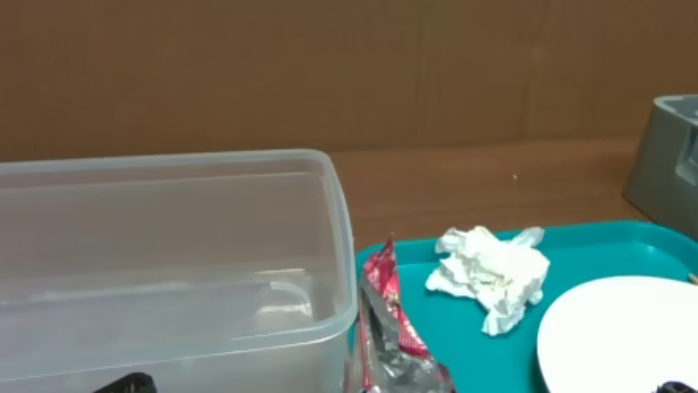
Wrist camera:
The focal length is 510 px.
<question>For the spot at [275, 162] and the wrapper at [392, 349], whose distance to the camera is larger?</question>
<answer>The farther one is the spot at [275, 162].</answer>
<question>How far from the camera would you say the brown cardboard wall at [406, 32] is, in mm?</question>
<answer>About 569mm.</answer>
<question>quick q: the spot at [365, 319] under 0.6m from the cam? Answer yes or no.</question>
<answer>yes</answer>
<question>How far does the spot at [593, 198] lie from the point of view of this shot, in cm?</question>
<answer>The spot at [593, 198] sits about 50.9cm away.</answer>
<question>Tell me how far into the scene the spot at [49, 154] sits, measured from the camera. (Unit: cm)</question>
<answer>Roughly 59.6cm.</answer>
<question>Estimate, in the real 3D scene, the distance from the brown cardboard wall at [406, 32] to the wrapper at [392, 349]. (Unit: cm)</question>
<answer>Straight line: 38.8cm.</answer>
